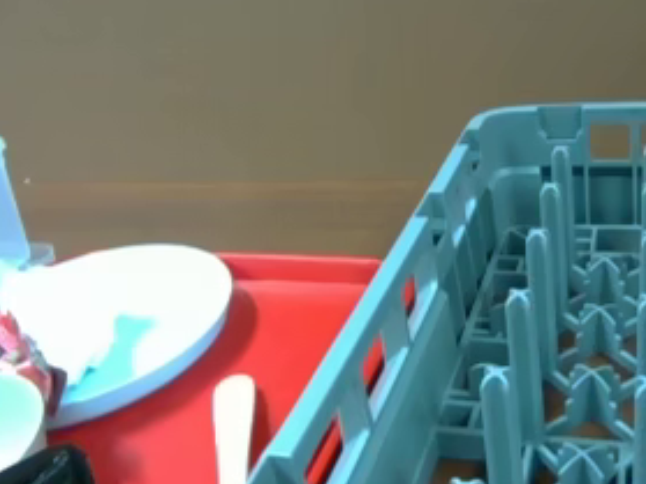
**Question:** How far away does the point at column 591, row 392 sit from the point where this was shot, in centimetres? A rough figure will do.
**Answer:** 34 centimetres

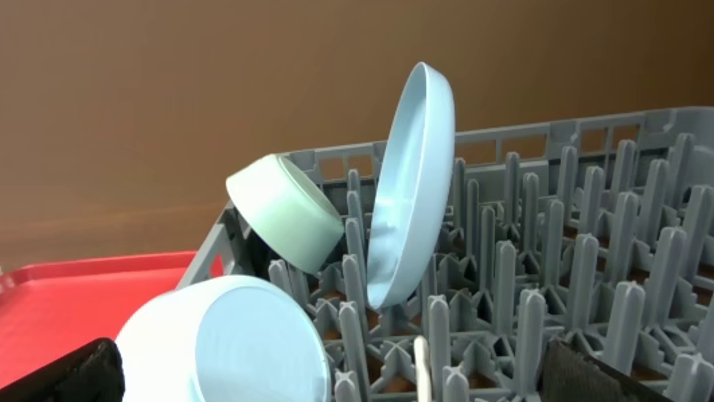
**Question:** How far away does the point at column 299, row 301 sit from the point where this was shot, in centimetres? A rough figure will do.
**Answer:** 38 centimetres

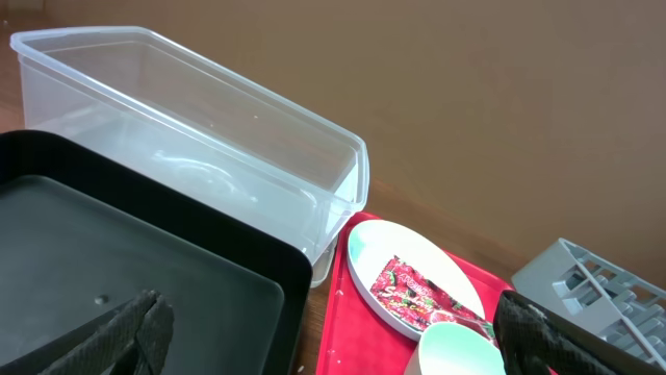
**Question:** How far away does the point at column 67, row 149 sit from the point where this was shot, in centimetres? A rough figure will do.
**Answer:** 29 centimetres

